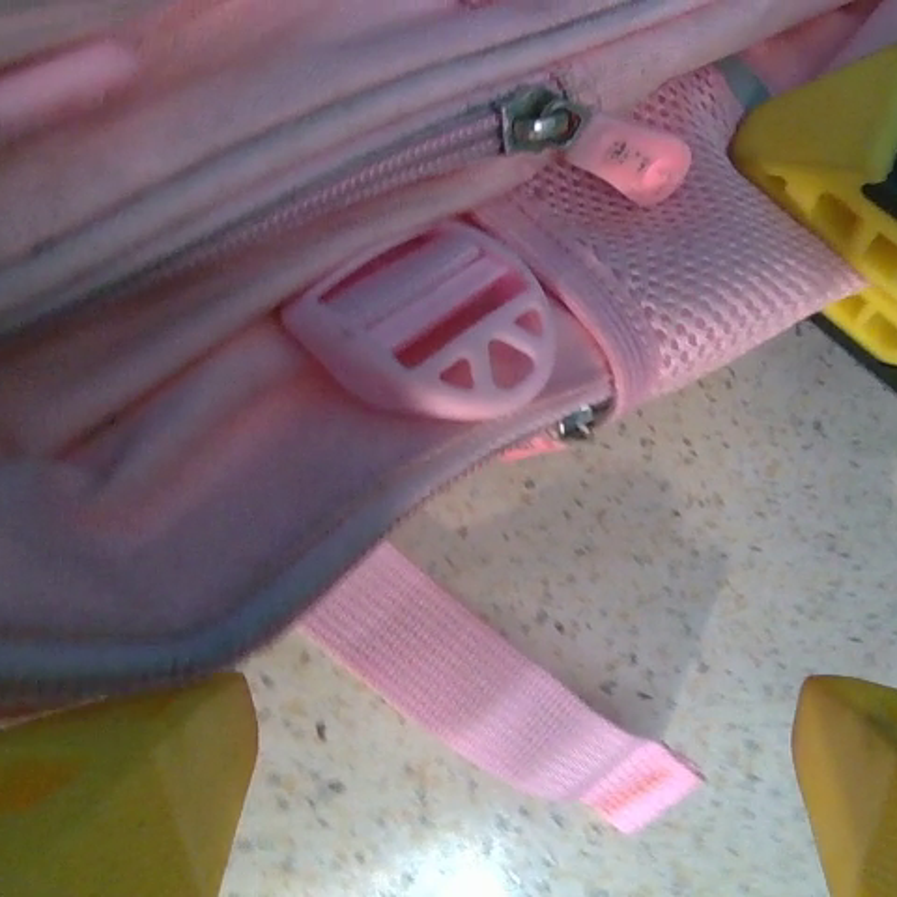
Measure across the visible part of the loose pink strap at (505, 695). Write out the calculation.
Actual span ~ 2.5 cm
Edges: (461, 756), (530, 662)
Apparent span = sqrt((530 - 461)**2 + (756 - 662)**2) = 117 px
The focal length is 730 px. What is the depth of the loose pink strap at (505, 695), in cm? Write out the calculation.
Depth = focal length * actual span / apparent span = 730 * 2.5 / 117 = 15.6 cm
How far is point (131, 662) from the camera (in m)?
0.084
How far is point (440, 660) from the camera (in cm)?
15.8
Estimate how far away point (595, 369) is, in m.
0.116
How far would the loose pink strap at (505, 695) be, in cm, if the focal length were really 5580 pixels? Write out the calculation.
Depth = focal length * actual span / apparent span = 5580 * 2.5 / 117 = 119.2 cm
